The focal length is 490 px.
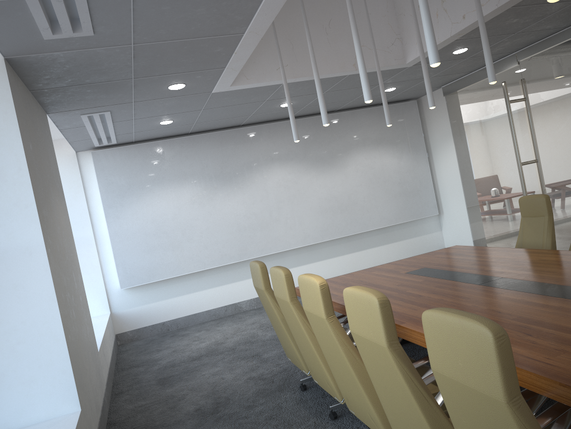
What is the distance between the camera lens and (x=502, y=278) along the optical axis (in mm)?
4298

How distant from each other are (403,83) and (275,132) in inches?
100

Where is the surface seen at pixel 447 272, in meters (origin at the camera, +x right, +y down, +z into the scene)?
(1.63, 0.59, 4.98)

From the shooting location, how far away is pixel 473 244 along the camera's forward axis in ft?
32.6

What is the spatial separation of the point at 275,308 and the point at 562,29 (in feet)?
19.0

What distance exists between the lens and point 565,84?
23.5 ft

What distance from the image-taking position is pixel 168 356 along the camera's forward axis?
7395 millimetres

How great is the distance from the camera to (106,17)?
3.59m

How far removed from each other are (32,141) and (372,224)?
23.1 feet

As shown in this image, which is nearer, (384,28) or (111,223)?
(384,28)

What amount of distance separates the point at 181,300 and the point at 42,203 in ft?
17.0

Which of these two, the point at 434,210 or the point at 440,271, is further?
the point at 434,210

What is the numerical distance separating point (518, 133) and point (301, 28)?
414cm

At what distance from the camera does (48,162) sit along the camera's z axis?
202 inches

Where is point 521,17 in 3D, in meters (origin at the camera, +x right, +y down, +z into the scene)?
(2.81, -2.35, 5.90)

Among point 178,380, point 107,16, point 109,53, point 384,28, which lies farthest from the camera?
point 384,28

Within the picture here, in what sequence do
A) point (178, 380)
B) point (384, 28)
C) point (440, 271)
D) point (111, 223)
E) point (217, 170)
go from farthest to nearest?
point (217, 170), point (111, 223), point (384, 28), point (178, 380), point (440, 271)

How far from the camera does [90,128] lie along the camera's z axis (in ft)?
23.1

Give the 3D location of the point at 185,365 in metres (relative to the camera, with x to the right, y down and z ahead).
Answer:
(-1.37, 2.06, 6.76)

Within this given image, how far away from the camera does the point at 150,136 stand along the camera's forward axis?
870cm

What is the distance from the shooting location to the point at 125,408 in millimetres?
5585

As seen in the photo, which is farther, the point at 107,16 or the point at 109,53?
the point at 109,53

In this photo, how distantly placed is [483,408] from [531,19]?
5.78 metres
